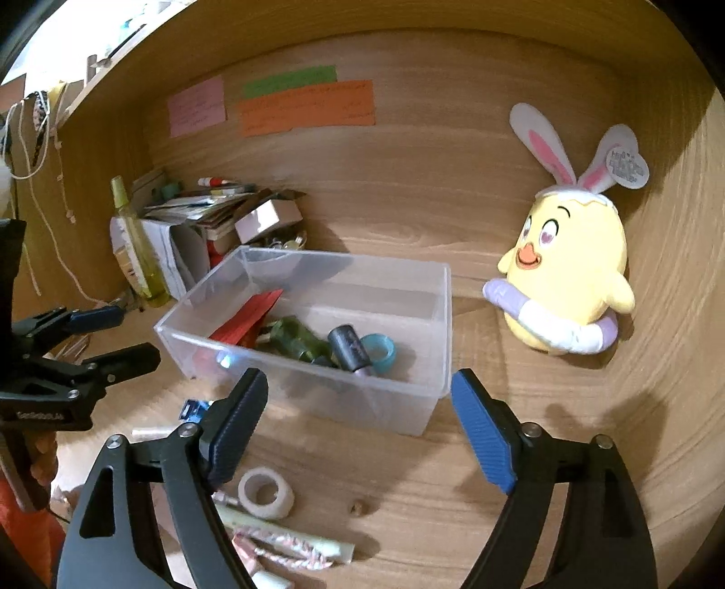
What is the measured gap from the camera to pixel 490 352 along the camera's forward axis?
0.276 m

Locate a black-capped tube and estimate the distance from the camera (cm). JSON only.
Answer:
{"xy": [350, 348], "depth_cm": 24.2}

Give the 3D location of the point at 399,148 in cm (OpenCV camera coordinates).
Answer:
(5.4, -19.3, 31.4)

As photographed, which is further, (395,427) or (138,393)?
(138,393)

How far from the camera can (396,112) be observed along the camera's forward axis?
0.287m

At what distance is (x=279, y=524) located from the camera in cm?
15.0

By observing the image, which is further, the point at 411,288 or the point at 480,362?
the point at 411,288

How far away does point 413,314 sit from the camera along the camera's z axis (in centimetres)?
32.6

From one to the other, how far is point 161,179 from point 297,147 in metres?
0.313

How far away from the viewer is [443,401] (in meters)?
0.235

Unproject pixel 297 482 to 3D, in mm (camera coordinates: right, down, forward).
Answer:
(-47, 140, 180)

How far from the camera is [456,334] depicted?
0.303 metres

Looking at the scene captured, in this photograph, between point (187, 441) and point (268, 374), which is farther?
point (268, 374)

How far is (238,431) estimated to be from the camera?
78 mm

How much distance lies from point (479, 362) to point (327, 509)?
0.663 feet

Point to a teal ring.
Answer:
(377, 352)

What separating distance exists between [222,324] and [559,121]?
0.478 m

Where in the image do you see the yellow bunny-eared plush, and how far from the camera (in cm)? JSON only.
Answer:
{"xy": [571, 275], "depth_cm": 19.2}

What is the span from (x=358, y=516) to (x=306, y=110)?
17.53 inches

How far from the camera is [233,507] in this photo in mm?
150
